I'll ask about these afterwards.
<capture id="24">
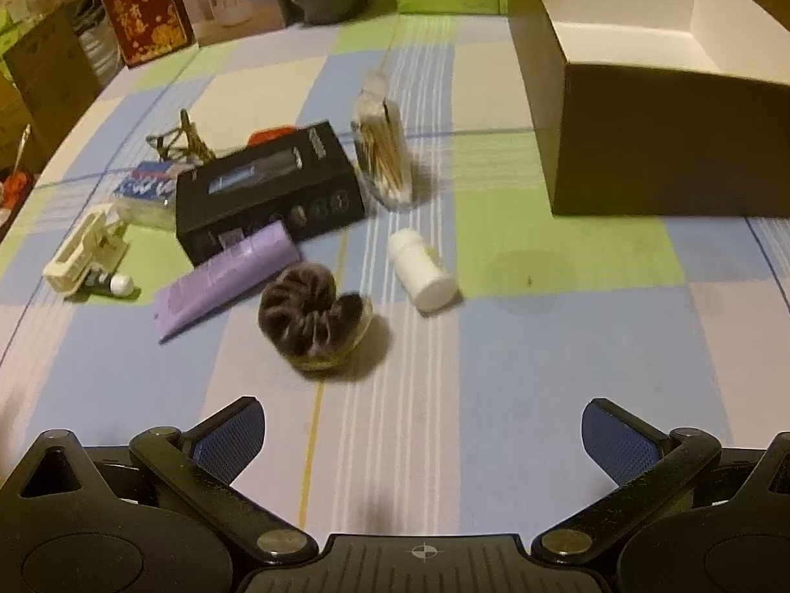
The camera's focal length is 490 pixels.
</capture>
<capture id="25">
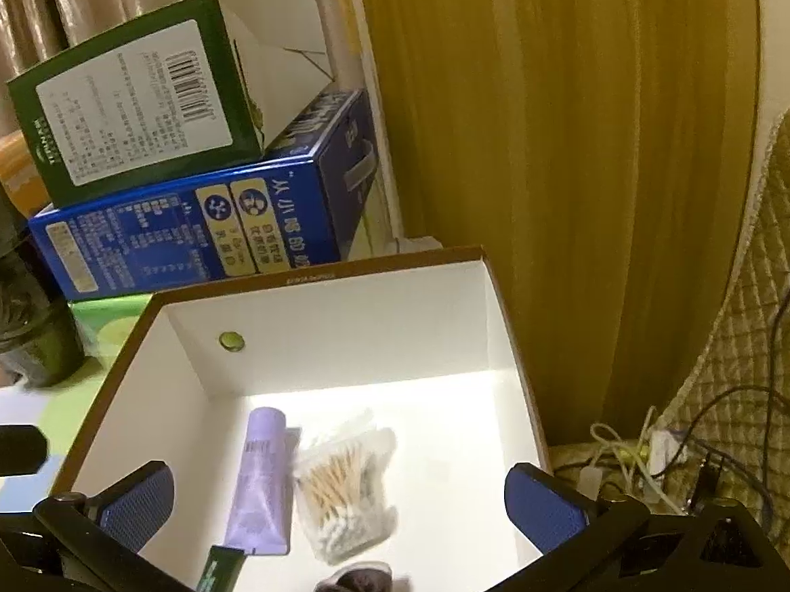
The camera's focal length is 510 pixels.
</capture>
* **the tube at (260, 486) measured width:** 1.4 inches
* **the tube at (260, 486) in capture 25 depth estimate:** 13.3 inches
